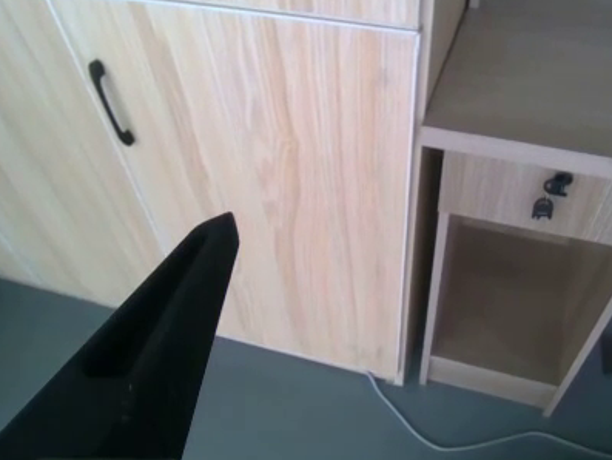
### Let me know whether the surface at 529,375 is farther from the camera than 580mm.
Yes.

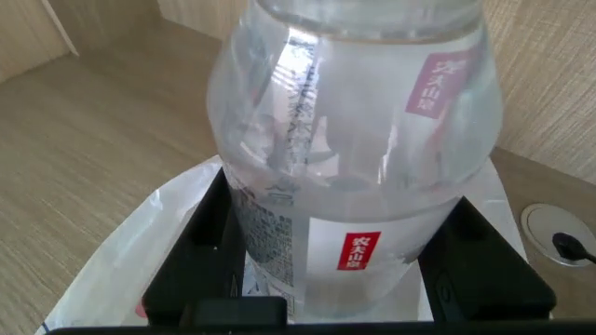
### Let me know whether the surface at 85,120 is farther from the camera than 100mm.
Yes.

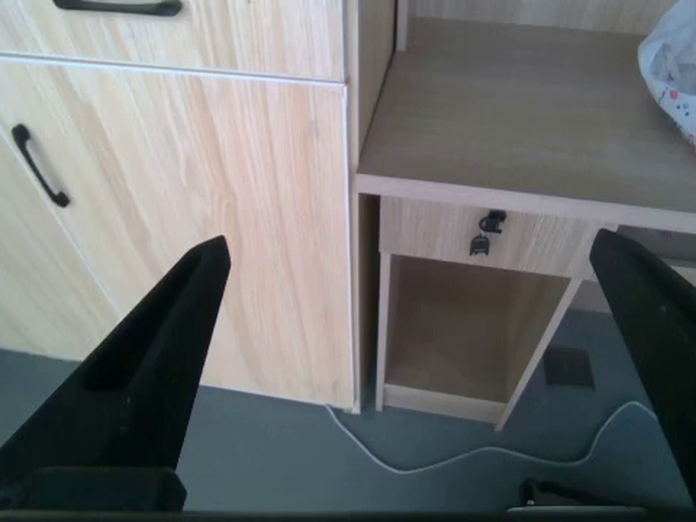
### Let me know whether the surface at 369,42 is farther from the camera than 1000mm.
No.

